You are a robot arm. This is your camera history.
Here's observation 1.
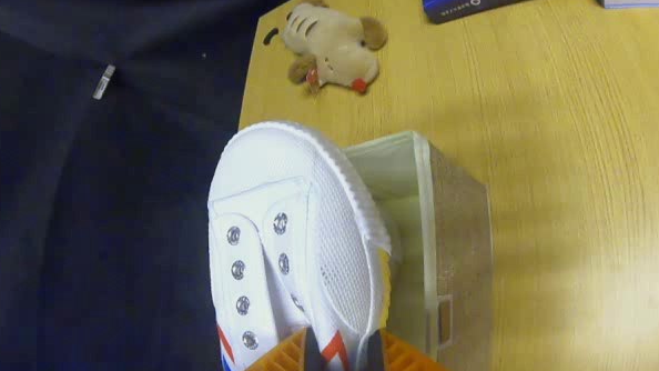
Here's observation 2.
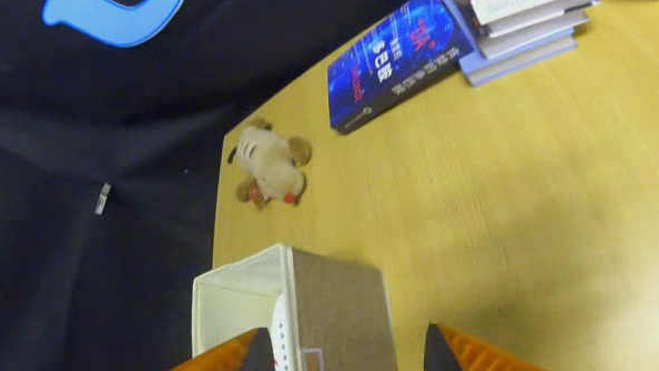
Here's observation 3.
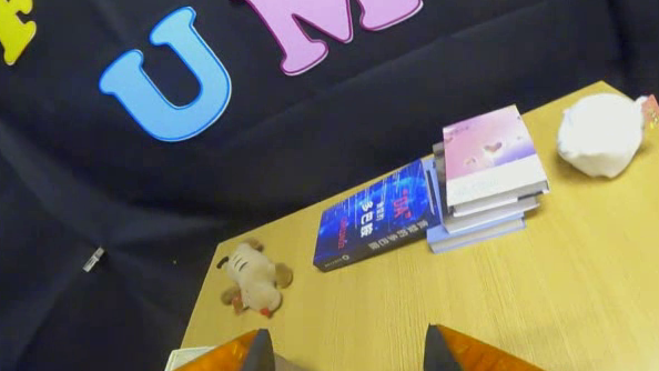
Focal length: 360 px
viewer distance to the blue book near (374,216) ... 67.6 centimetres
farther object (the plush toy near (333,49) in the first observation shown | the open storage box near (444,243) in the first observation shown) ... the plush toy
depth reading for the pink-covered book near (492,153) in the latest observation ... 57.7 centimetres
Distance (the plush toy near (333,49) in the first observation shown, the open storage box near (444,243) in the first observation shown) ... 37.0 centimetres
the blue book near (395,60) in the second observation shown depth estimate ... 50.5 centimetres
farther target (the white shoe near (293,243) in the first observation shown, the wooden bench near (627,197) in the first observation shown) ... the wooden bench
